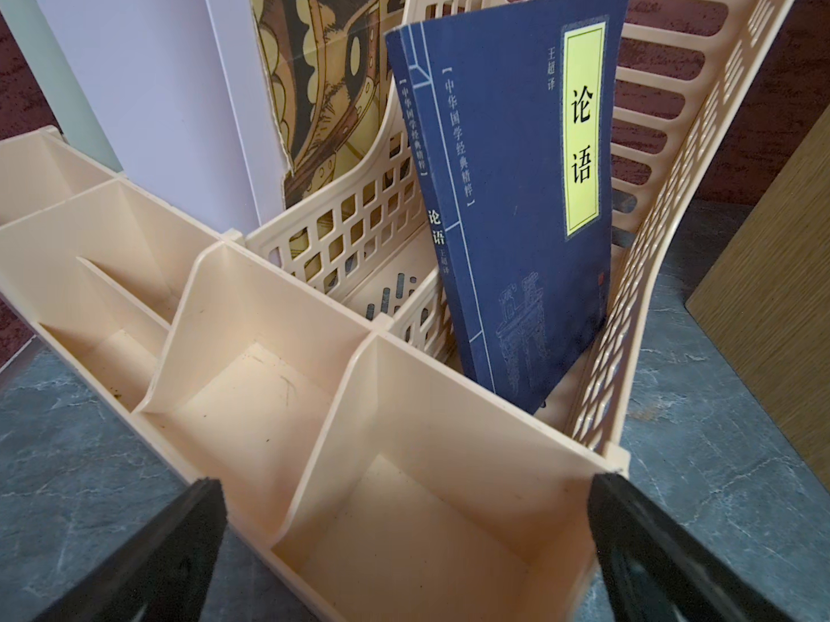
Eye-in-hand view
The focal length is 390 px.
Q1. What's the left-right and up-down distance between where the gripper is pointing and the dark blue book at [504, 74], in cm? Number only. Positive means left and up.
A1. [-3.9, 8.6]

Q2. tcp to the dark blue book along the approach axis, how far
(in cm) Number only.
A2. 11.0

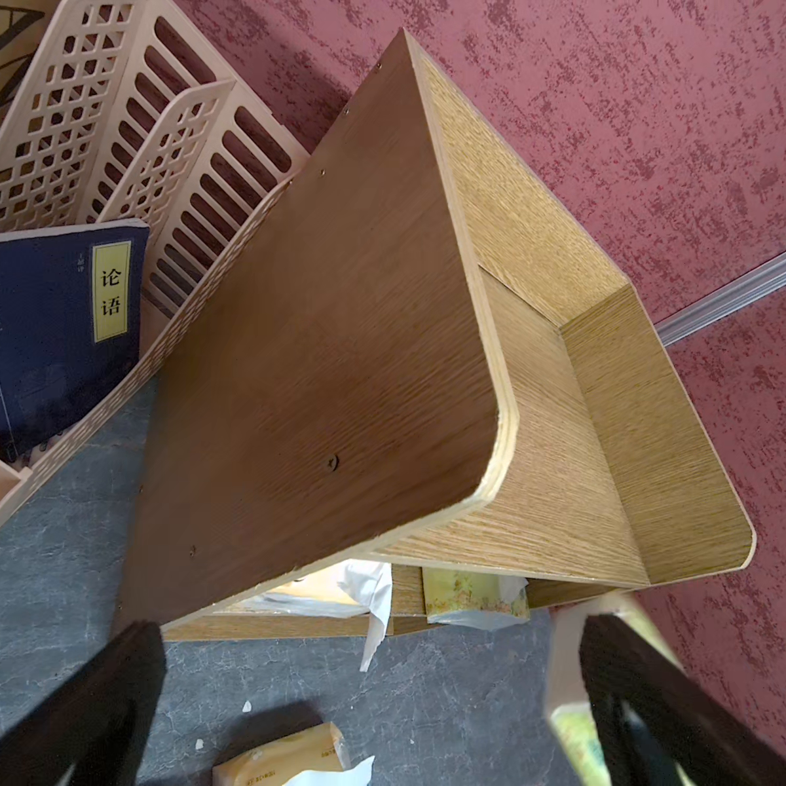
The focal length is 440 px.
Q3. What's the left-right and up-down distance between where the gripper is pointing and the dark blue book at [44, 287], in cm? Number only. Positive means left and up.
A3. [24.1, 0.5]

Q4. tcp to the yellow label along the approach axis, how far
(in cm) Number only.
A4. 29.6

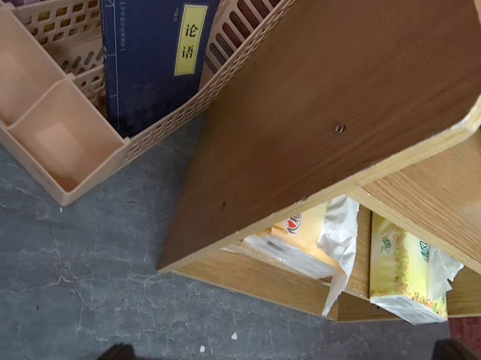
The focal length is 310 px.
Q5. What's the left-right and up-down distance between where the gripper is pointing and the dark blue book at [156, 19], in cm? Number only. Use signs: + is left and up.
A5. [14.3, 8.1]

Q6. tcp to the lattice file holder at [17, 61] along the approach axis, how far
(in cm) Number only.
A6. 30.3

